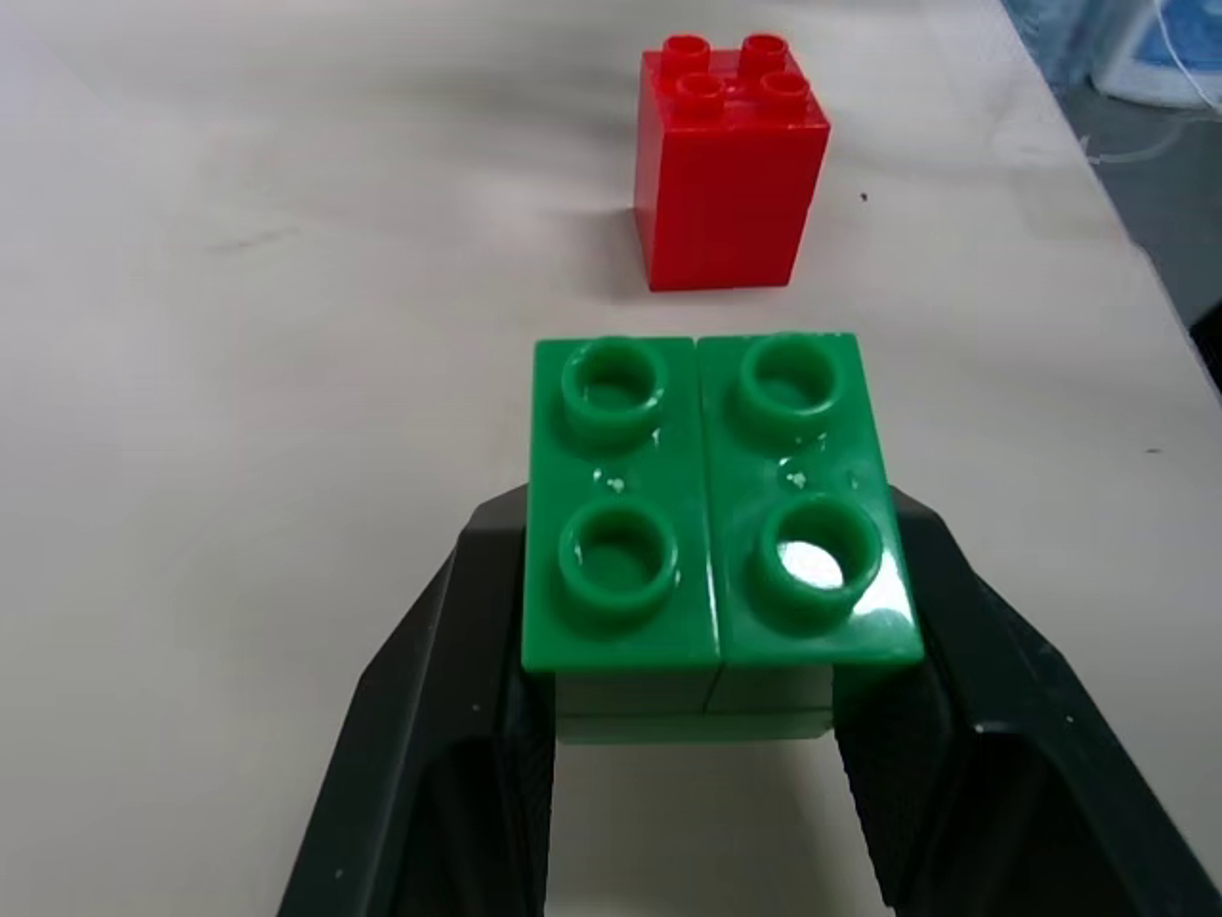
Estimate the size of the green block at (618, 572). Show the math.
True span ≈ 3.6 cm
Endpoints: (613, 338), (622, 715)
Span in pixels = √((622 − 613)² + (715 − 338)²) = 377 px
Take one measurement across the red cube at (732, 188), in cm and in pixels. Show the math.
True span ≈ 4.6 cm
Endpoints: (732, 50), (732, 287)
Span in pixels = 287 − 50 = 237 px
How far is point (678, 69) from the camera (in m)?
0.141
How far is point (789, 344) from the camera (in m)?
0.076
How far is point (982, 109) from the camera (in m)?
0.202
